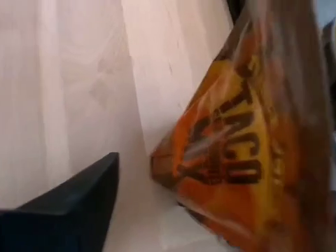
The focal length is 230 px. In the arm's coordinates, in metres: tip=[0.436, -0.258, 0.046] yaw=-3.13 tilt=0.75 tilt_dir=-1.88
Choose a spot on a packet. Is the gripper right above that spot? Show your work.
Packet: at (227, 154)
Spot straight below the gripper: (171, 164)
Offset right in the picture ≈ 0.005 m
Offset up in the picture ≈ -0.003 m
Picture right, in the arm's axes = (cos(yaw), sin(yaw)) = (cos(-3.13), sin(-3.13)) = (-1.000, -0.012)
Picture up, in the arm's axes = (-sin(yaw), cos(yaw)) = (0.012, -1.000)
Move = offset right × picture right + offset up × picture up = 0.005 × (-1.000, -0.012) + (-0.003) × (0.012, -1.000) = (-0.005, 0.003) m
Goal = tip + move = (0.436, -0.258) + (-0.005, 0.003) = (0.431, -0.255) m
Length of the move = √((-0.005)² + 0.003²) = 0.006 m
Lined up (within 0.02 m)? 0.006 < 0.02, so yes
